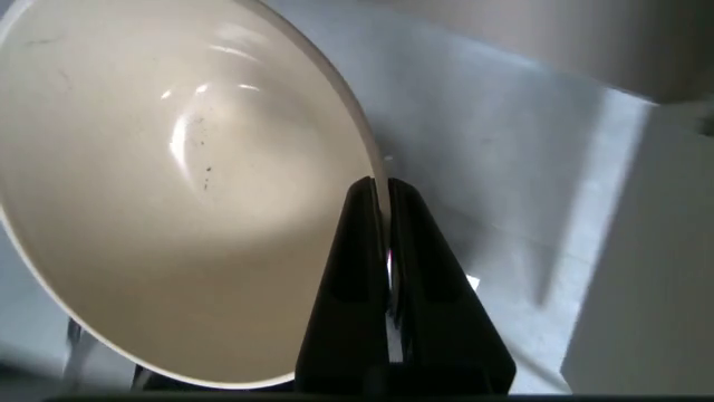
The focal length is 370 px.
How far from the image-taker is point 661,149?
16.36 inches

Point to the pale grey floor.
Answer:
(503, 133)

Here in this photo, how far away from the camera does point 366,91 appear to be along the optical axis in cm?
59.5

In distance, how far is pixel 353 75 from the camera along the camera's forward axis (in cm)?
59.0

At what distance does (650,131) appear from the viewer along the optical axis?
0.440m

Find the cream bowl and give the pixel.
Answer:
(191, 191)
